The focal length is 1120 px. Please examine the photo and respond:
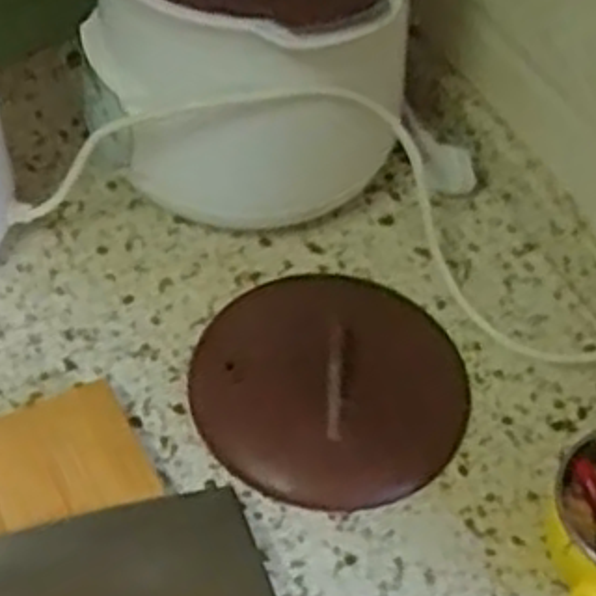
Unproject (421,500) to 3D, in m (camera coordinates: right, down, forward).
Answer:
(0.072, 0.119, 0.661)

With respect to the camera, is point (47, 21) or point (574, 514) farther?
point (47, 21)

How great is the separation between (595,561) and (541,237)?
25.6 cm

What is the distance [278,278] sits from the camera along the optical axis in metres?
0.758

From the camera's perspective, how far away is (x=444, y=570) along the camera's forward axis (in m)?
0.636

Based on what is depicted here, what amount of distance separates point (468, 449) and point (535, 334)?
0.342ft

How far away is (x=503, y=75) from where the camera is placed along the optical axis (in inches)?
30.62

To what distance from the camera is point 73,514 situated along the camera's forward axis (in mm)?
607

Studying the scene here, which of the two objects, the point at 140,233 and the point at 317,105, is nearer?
the point at 317,105

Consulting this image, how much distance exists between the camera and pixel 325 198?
76.8 cm

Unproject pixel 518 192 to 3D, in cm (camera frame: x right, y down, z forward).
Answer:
(14.6, -6.9, 78.2)

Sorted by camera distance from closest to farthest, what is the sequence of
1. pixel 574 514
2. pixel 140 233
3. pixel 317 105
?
pixel 574 514, pixel 317 105, pixel 140 233

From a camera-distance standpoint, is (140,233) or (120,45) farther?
(140,233)

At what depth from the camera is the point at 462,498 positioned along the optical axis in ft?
2.178

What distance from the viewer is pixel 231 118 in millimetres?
680

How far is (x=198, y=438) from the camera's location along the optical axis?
67.8cm

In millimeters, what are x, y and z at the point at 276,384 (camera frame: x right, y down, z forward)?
(-13, 53, 676)

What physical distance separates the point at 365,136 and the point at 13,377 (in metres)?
0.270

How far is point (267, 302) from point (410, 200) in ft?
0.453

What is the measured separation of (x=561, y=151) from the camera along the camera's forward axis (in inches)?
30.14

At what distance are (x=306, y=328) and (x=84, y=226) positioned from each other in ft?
0.611

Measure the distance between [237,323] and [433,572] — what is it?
0.648 feet

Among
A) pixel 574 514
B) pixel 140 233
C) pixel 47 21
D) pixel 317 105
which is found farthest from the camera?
pixel 47 21
